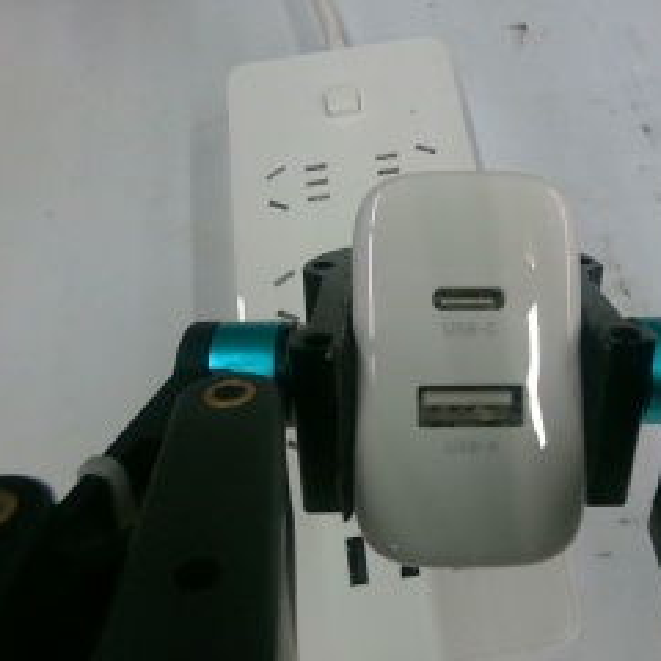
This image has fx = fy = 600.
If you number the objects in this photo along a horizontal line so that the white charger gets a larger number than the strip, do you start counting from the right or left?

left

If a push sent the strip sliding away from the white charger, which direction would it head from the camera's viewpoint, left or right?

left

With a gradient filter shading the lower part of the frame, which of the white charger or the strip receives heavier shading?

the white charger

